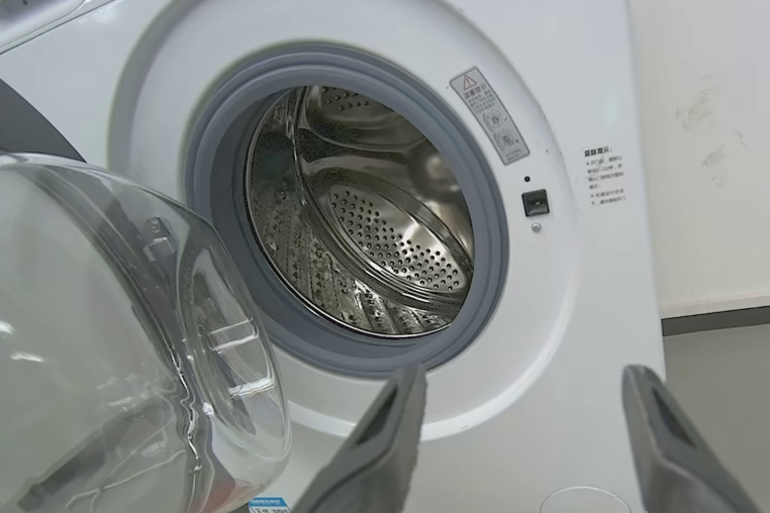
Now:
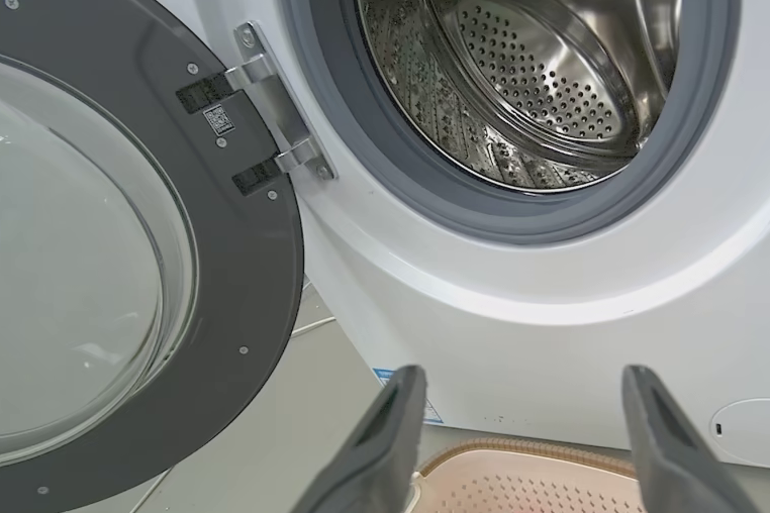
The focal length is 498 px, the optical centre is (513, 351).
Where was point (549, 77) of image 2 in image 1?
[406, 244]
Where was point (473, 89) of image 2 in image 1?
[344, 251]
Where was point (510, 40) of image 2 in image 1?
[374, 216]
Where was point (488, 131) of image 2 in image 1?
[357, 284]
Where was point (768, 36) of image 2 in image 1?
[528, 248]
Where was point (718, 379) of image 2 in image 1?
[539, 475]
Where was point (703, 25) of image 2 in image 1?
[489, 240]
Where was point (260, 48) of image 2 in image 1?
[162, 232]
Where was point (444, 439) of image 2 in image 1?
out of view
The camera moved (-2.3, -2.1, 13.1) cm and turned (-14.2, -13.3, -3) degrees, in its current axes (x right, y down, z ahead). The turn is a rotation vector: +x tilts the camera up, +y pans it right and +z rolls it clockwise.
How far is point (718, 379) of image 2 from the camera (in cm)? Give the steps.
Match in image 1: (539, 475)
Lens distortion: small
Corrected for the turn = (539, 475) rotated by (14.2, 13.3, 3) degrees = (653, 355)
Parallax in x = 653 − 718 = -65 px
Pixels from centre = 653 − 513 = 140 px
Depth = (focal length × move right − pixels from centre × move ahead) ÷ parallax = (498 × (-2.3) − 140 × 13.1) ÷ (-65) = (-1145.4 − 1834) ÷ (-65) = -2979.4 ÷ (-65) = 45.8 cm
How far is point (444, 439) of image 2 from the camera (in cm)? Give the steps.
Match in image 1: out of view, so can't triangulate
Depth by eye ≈ 73.9 cm
